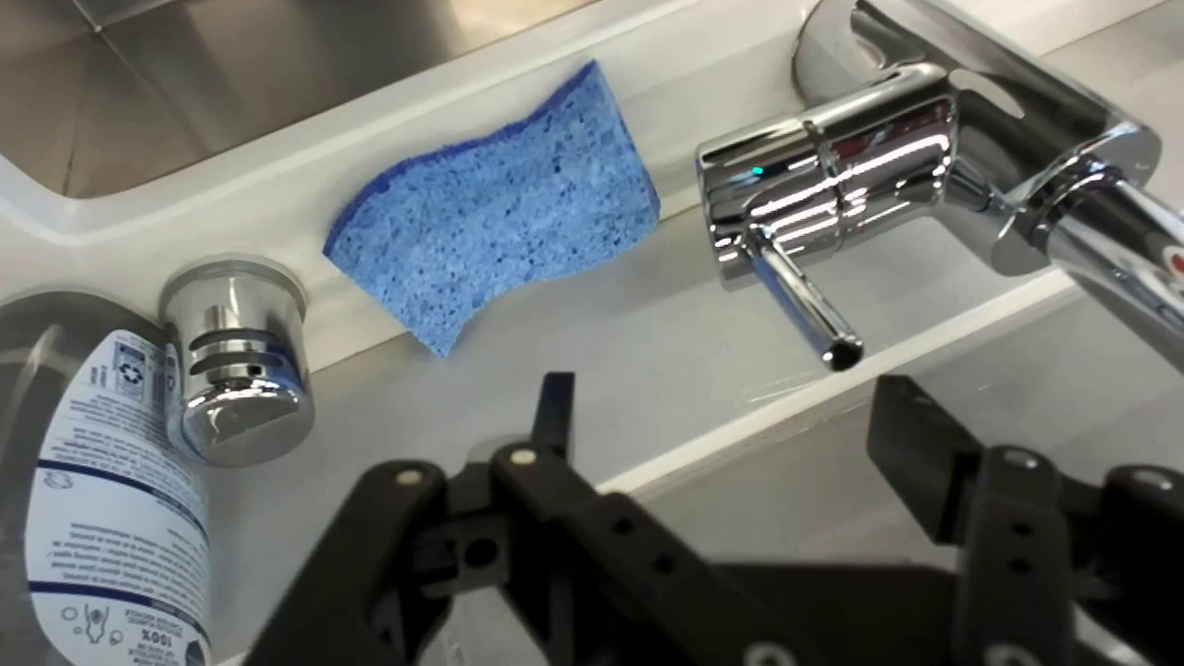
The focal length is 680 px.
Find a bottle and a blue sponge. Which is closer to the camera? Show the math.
Bottle: at (104, 539), depth ≈ 17.0 cm
Blue sponge: at (511, 209), depth ≈ 23.9 cm
Depths: 17.0 < 23.9
Closer to the camera: bottle
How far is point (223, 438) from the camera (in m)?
0.21
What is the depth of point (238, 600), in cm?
22.7
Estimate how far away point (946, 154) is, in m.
0.21
